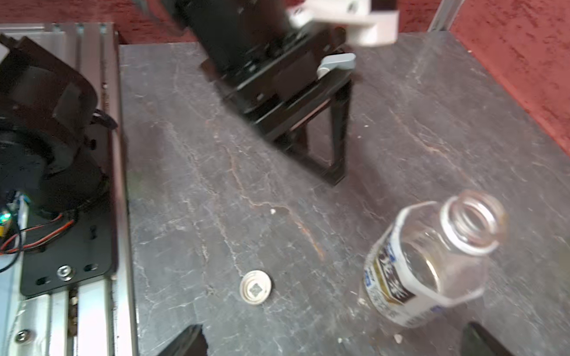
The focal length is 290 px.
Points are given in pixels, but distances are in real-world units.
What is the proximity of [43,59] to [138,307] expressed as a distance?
0.696 feet

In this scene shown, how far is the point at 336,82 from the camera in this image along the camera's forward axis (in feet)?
0.580

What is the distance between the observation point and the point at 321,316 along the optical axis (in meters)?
0.307

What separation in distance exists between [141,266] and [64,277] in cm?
5.9

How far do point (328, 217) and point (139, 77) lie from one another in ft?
1.121

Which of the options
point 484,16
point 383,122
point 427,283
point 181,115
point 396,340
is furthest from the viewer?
point 484,16

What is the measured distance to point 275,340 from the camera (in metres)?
0.294

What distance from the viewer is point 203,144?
416mm

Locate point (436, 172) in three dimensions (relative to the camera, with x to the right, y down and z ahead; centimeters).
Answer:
(23.5, -0.9, 42.6)

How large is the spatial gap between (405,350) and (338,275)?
9.8cm

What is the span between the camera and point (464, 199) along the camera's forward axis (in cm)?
15.5

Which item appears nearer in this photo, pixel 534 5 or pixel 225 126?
pixel 225 126

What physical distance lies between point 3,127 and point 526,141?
2.263ft

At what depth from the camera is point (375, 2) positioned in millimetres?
198

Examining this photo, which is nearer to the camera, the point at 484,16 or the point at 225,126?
the point at 225,126

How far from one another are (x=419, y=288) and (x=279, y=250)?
7.68 inches

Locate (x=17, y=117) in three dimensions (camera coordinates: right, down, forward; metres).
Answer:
(-0.182, -0.039, 0.235)

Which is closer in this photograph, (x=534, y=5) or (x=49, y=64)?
(x=49, y=64)

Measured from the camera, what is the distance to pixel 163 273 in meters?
0.323

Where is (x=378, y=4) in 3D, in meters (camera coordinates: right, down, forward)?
(0.066, -0.114, 0.199)

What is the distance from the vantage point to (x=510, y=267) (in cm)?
34.9

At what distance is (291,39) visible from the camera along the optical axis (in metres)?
0.176

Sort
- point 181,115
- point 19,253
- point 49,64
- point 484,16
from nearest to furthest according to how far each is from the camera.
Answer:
point 49,64, point 19,253, point 181,115, point 484,16
